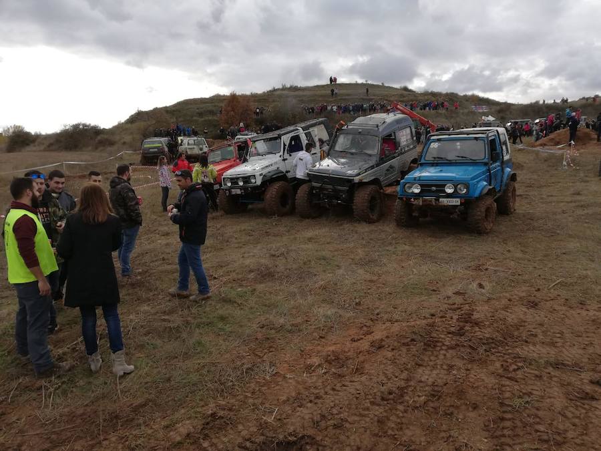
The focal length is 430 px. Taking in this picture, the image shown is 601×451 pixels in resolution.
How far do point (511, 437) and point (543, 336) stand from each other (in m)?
1.56

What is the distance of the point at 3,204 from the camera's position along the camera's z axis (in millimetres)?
11562

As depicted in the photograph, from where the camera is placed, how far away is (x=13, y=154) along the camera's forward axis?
1159 inches

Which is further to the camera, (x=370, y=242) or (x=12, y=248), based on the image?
(x=370, y=242)

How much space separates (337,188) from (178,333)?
5.18m

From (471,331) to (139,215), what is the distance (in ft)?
13.4

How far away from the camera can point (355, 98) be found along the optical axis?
4738cm

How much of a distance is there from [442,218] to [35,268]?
7.50 meters

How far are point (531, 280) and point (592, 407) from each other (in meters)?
2.82

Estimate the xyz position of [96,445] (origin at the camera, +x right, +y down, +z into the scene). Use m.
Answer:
(-1.37, 1.48, 2.87)

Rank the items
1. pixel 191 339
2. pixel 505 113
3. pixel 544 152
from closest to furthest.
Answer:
pixel 191 339 < pixel 544 152 < pixel 505 113

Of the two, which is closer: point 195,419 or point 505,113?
point 195,419

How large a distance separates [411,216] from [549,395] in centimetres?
547

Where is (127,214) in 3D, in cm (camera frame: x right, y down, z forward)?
(-219, -14, 543)

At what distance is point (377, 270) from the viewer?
241 inches

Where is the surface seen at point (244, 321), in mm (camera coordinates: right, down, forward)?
(-605, 1036, 4648)

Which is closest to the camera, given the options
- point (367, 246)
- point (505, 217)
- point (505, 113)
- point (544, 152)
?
point (367, 246)

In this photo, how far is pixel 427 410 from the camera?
2977 mm

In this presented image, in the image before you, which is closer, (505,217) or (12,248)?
(12,248)

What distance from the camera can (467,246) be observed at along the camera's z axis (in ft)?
23.4

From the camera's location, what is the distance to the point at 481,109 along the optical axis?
1777 inches

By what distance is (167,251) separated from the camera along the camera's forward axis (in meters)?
7.54

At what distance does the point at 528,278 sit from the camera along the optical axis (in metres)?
5.58
